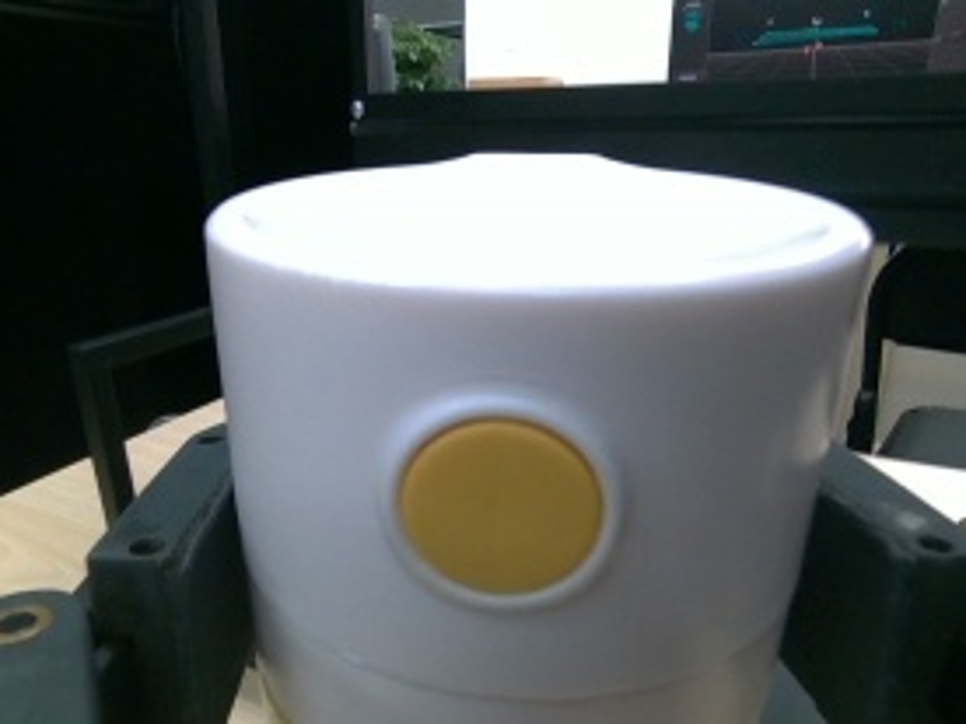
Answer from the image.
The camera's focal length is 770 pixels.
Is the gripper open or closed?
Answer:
Partly open, around an object
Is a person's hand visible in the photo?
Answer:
No, there is no person's hand visible in the photo.
Report the depth value at the round yellow button at pixel (502, 505). Use millimetres.
Answer:
53
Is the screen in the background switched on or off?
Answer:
Switched on
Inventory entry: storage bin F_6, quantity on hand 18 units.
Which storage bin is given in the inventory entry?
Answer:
The storage bin given in the inventory entry is F_6.
Estimate the round yellow button at pixel (502, 505)'s real width, not how big it looks in the image. Use millimetres.
Answer:
14
